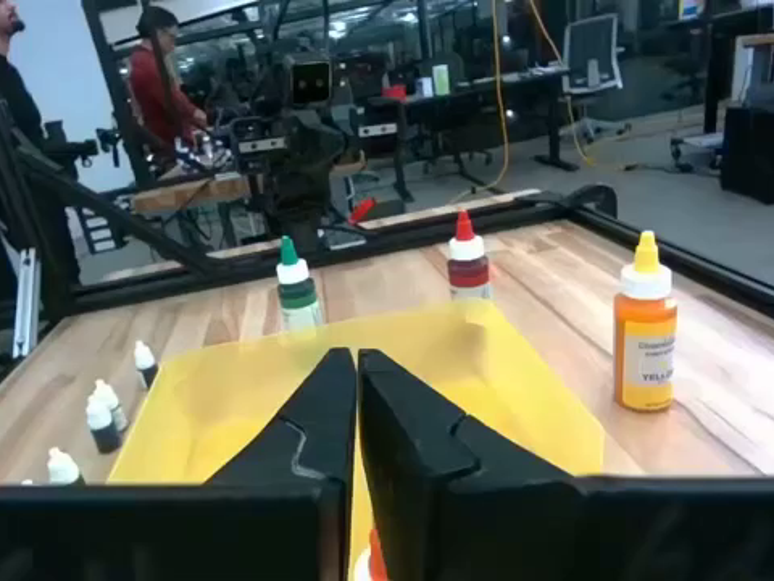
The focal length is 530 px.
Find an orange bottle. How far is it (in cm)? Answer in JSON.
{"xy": [644, 304], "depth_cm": 32.1}
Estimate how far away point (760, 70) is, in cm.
346.2
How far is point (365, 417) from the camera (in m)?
0.094
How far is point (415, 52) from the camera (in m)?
4.457
